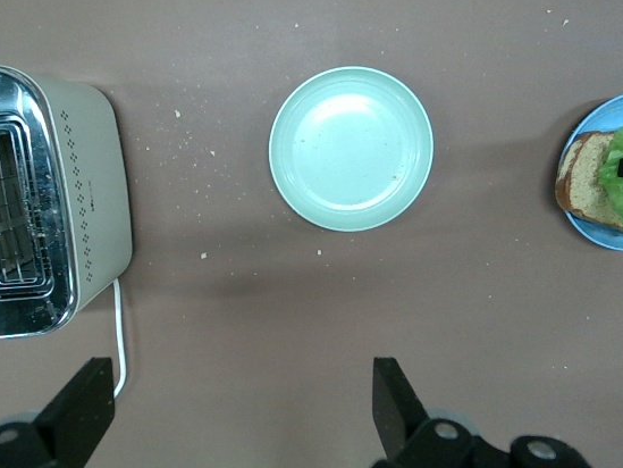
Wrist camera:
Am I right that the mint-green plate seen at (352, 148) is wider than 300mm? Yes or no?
No
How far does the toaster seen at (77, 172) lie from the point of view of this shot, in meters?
0.417m
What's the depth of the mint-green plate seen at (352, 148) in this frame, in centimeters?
54.8cm
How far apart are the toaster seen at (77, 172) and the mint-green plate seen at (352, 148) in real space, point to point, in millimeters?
316mm
